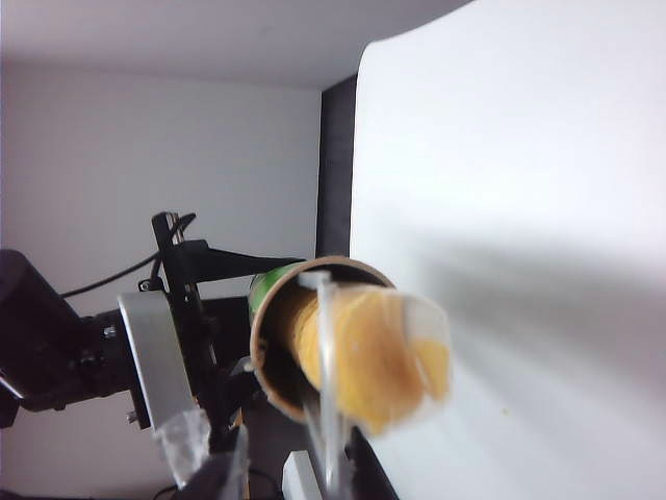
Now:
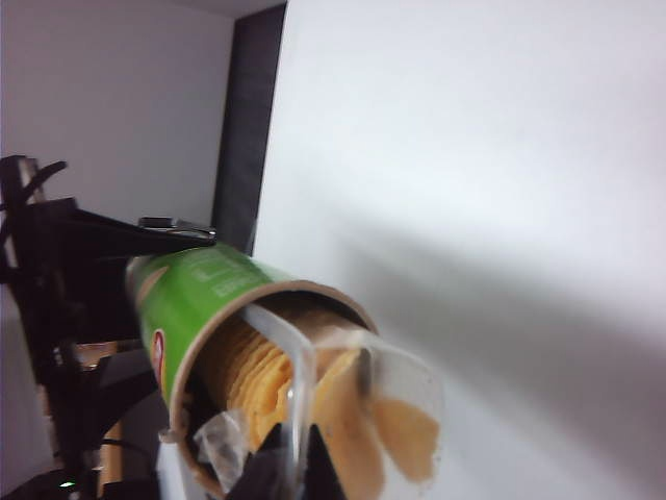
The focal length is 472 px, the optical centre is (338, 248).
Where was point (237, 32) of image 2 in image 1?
[324, 103]
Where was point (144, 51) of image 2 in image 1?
[245, 134]
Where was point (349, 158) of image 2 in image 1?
[415, 187]
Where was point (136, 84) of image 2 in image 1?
[242, 163]
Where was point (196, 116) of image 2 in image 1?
[293, 182]
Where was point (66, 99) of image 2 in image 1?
[186, 184]
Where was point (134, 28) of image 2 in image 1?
[236, 116]
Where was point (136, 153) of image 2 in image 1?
[246, 222]
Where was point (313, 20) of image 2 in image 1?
[377, 83]
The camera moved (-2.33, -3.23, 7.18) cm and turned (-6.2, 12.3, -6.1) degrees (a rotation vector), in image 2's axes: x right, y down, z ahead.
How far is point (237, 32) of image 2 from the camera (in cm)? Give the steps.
Match in image 1: (324, 103)
Lens distortion: small
With the camera's turn undone = (324, 103) rotated by (6.2, -12.3, 6.1) degrees = (237, 34)
Parallax in y = 34 - 32 = 2 px, too small to triangulate
Depth: about 263.7 cm
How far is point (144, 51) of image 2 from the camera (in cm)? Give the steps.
Match in image 1: (245, 134)
Lens distortion: small
With the camera's turn undone = (245, 134) rotated by (6.2, -12.3, 6.1) degrees = (145, 52)
Parallax in x = 145 - 144 = 1 px, too small to triangulate
Depth: about 236.2 cm
